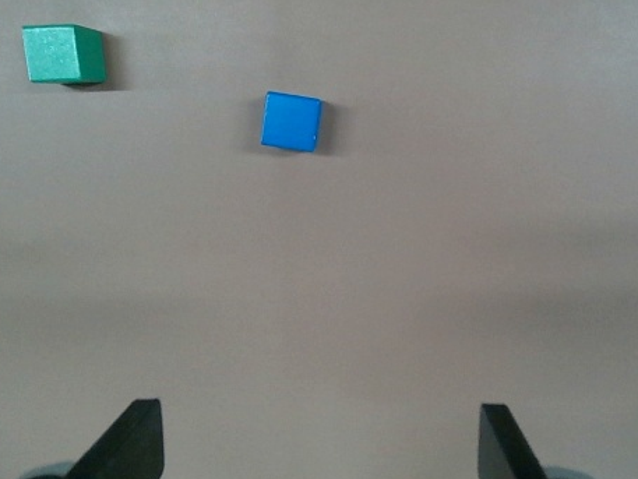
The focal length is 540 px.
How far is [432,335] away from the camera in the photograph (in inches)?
23.05

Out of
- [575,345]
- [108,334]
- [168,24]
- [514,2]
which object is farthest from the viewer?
[108,334]

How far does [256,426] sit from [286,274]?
0.606 feet

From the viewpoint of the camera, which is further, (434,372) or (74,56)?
(434,372)

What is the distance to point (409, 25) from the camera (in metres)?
0.515

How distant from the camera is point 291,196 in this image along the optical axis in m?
0.564

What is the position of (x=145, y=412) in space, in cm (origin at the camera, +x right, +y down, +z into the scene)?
(-4.5, 4.5, 14.7)

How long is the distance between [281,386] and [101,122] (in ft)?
1.113

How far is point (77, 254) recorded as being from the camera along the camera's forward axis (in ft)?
1.964

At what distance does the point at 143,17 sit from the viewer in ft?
1.757

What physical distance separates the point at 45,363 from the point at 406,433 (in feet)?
1.357

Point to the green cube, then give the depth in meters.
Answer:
(63,53), 0.504 meters

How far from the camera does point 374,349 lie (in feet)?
1.951

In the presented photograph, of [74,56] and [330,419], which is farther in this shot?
[330,419]

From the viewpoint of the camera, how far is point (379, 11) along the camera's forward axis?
514mm

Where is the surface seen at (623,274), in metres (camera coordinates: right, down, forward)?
(0.324, 0.037, 0.551)

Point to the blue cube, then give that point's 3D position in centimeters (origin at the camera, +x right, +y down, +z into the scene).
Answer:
[291, 120], at (-2.5, -11.0, 49.8)

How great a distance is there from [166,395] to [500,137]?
46.1 cm

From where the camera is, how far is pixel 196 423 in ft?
2.079
